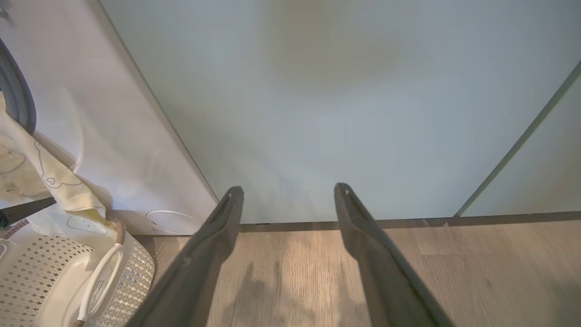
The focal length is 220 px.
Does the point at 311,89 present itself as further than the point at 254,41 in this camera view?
Yes

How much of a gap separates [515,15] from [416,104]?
0.10m

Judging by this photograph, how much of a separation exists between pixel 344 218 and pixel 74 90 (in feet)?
0.96

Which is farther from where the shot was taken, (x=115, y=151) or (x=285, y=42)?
(x=115, y=151)

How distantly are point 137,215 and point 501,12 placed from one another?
58.2 centimetres

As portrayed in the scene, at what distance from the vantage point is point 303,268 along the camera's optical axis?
0.46 meters

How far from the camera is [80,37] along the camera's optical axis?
0.18 meters

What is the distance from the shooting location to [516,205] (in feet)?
1.25

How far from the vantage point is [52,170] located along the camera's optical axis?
300 mm

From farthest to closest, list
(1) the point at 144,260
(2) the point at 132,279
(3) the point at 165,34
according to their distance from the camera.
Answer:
1. (1) the point at 144,260
2. (2) the point at 132,279
3. (3) the point at 165,34

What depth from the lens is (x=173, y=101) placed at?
0.740 feet

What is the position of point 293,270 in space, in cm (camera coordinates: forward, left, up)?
(45.7, -0.9, -22.1)

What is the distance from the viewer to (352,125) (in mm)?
249

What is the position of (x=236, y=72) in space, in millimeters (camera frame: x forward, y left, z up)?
(202, 49, 85)

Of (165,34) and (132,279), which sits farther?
(132,279)

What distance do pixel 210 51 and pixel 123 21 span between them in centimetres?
7.0

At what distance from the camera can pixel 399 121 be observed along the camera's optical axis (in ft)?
0.80

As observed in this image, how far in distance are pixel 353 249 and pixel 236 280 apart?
444 millimetres

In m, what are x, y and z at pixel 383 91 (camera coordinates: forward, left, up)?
(0.216, -0.094, 0.072)

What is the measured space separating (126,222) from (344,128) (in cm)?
47.6

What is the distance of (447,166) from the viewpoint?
11.96 inches

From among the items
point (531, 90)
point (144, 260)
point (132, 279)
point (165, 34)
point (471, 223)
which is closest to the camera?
point (165, 34)

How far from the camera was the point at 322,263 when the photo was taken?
46.2 cm
